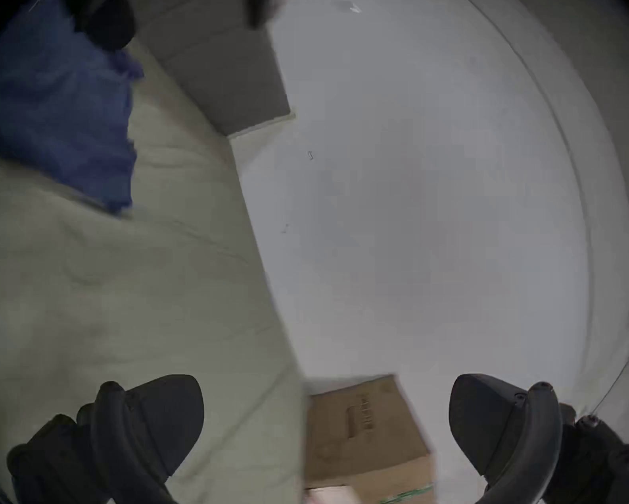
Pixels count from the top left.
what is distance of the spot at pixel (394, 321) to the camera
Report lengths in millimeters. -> ~1060 millimeters
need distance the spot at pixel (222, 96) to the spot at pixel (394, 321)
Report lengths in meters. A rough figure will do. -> ~1.30 meters
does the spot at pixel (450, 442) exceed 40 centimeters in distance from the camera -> yes
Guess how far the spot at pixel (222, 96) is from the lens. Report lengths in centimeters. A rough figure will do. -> ~74 centimeters
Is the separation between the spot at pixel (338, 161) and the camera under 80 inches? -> yes
